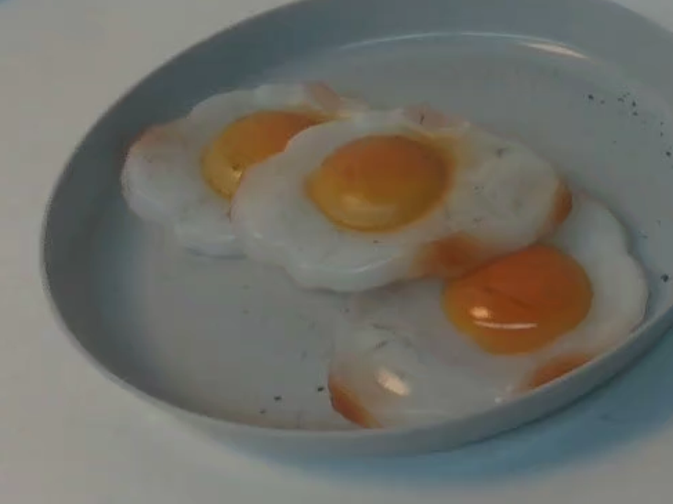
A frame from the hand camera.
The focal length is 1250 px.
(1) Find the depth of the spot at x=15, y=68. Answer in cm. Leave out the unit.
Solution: 45.1
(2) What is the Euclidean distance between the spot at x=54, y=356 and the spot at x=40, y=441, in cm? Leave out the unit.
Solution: 2.8
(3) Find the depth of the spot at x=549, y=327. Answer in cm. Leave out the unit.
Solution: 29.6
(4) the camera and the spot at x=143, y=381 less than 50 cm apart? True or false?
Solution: true
